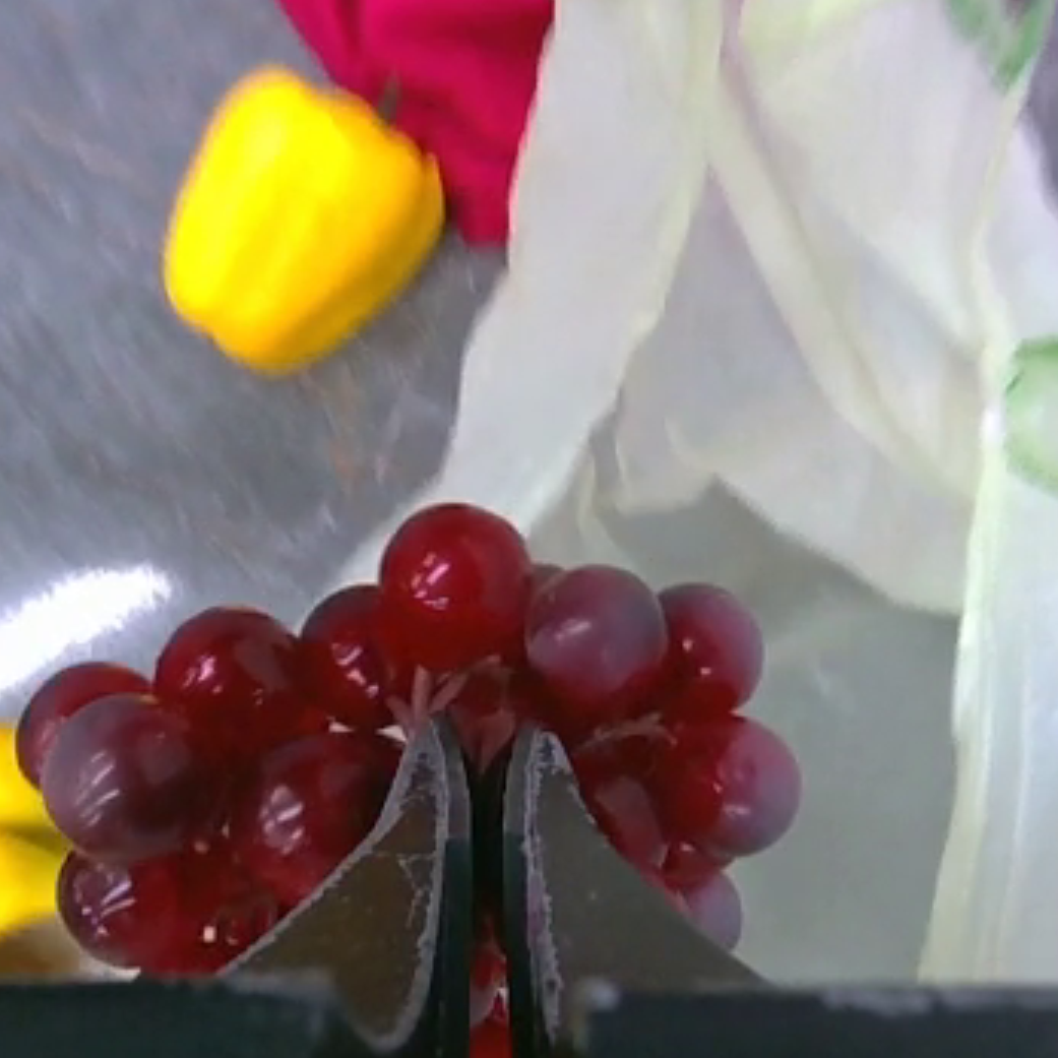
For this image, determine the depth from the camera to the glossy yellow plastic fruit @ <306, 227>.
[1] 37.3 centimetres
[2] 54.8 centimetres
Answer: [1] 37.3 centimetres
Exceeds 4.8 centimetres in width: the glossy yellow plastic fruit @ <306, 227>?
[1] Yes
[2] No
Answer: [1] Yes
